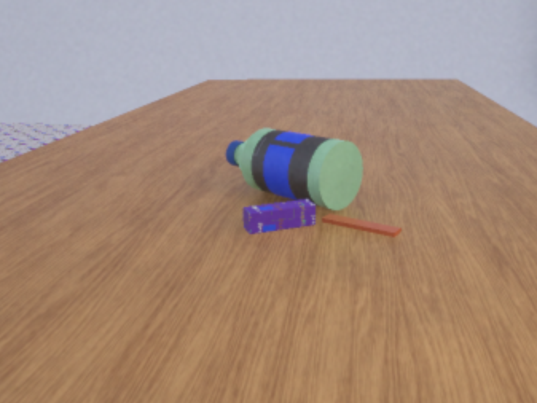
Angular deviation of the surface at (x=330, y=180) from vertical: 0 deg
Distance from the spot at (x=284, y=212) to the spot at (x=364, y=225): 7 centimetres
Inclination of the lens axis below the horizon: 18 deg
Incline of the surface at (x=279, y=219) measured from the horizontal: 89 deg
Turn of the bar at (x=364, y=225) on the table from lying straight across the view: 37 deg
